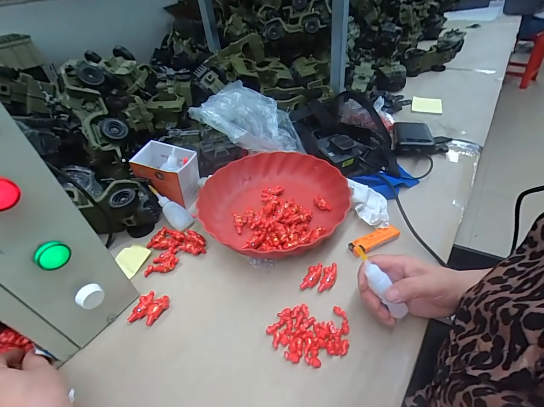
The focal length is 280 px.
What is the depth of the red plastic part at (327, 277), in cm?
37.8
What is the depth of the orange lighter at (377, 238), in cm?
42.2
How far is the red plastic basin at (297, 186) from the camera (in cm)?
47.9
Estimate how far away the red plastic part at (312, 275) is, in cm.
37.7
